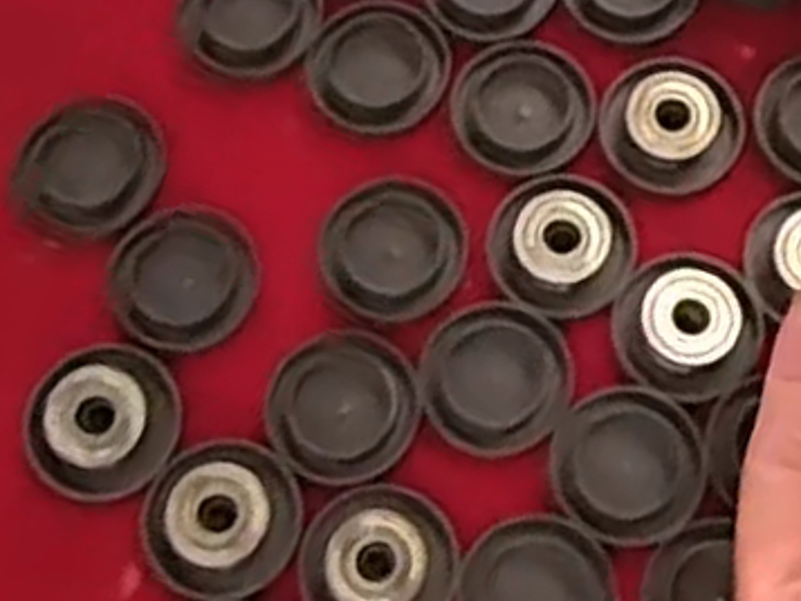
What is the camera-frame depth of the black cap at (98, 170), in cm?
36.3
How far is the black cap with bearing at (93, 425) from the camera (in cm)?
33.8
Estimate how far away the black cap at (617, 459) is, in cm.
33.5
